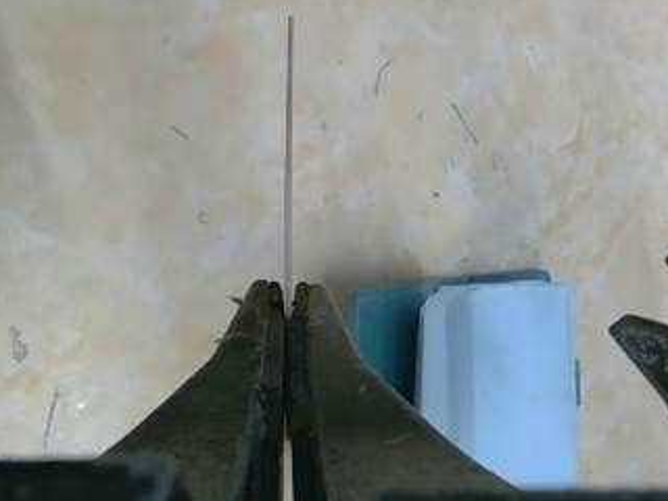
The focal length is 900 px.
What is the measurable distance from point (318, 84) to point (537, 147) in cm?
14.5

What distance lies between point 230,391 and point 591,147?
0.42 meters

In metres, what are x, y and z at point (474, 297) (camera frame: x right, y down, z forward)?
(0.060, 0.020, 0.395)

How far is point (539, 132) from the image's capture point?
0.45m

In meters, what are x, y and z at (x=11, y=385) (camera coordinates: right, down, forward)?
(-0.099, 0.041, 0.273)

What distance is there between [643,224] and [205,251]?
11.65 inches

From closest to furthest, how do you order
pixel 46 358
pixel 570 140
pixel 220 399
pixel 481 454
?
pixel 220 399 < pixel 46 358 < pixel 481 454 < pixel 570 140

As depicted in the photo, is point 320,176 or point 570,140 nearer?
point 320,176

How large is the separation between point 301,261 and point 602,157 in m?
0.22

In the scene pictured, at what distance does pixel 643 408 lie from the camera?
51.4 cm

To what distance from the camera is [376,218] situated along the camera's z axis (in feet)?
1.24

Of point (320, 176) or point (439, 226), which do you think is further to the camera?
point (439, 226)

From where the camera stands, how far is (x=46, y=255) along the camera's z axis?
28.0 centimetres

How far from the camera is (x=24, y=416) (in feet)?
0.91

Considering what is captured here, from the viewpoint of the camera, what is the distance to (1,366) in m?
0.27

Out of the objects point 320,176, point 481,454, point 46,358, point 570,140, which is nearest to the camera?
point 46,358

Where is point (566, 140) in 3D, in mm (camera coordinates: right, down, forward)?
(119, -57, 469)

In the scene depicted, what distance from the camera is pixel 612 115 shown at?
0.50 m

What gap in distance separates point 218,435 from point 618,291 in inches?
17.49

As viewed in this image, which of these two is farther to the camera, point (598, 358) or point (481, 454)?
point (598, 358)

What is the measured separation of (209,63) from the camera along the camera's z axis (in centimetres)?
32.2

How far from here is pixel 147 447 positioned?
83 mm

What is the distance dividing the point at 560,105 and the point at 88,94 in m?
0.27
